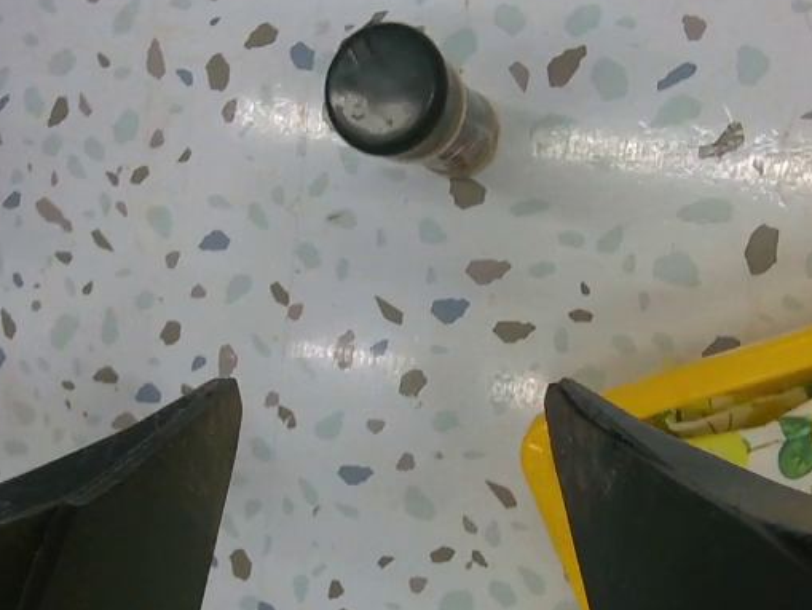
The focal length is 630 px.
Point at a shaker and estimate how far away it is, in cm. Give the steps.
Location: (402, 106)
Endpoints: (397, 160), (430, 40)
Span in pixels = sqrt((430 - 397)^2 + (160 - 40)^2) = 124 px
Real span ≈ 3.7 cm
Depth = focal length * real span / span in pixels = 630 * 3.7 / 124 = 18.8 cm
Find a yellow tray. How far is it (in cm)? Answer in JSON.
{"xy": [806, 355], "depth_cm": 20.4}
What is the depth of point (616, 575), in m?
0.102
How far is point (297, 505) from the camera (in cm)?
34.6
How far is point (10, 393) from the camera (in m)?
0.406
